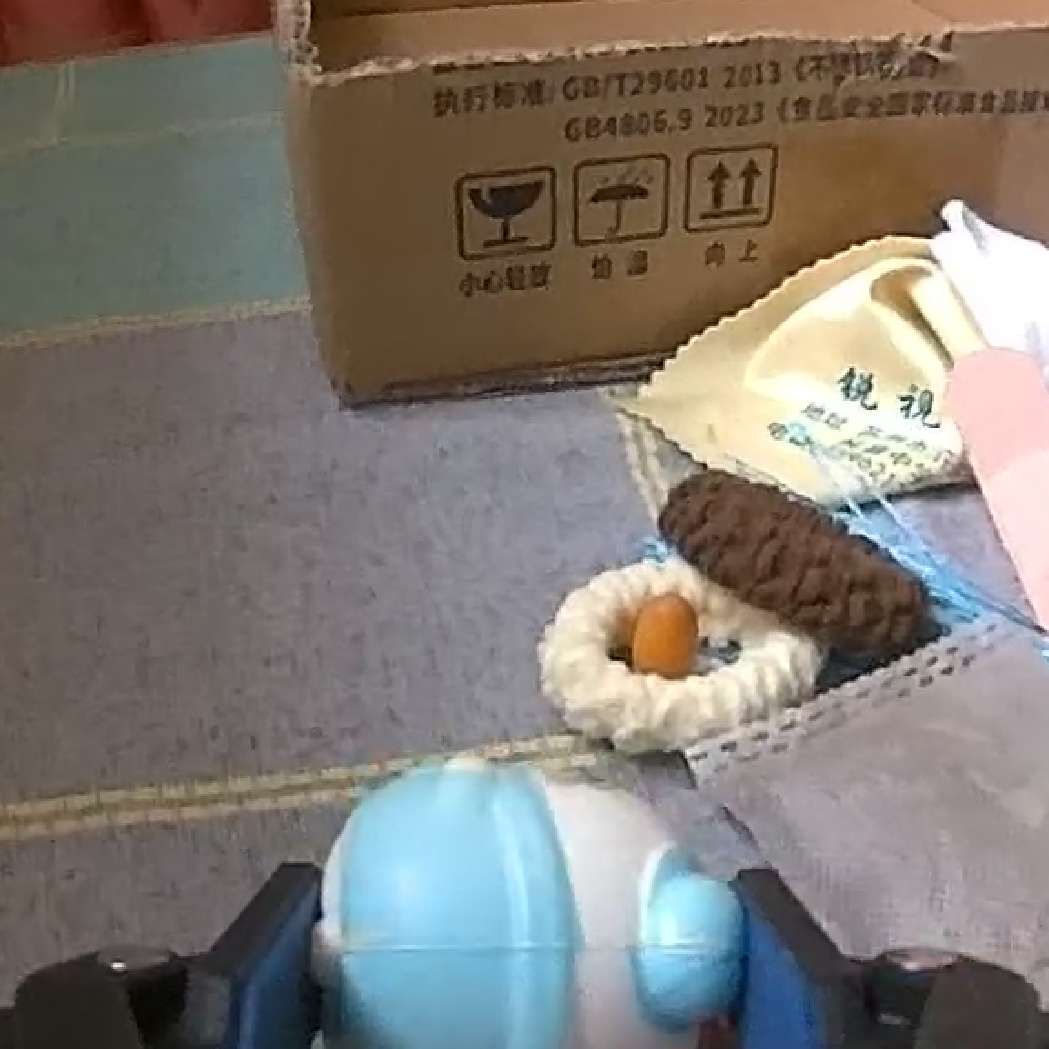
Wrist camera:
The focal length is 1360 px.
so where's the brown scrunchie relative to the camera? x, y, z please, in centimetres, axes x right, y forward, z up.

(4.1, 20.7, 0.1)

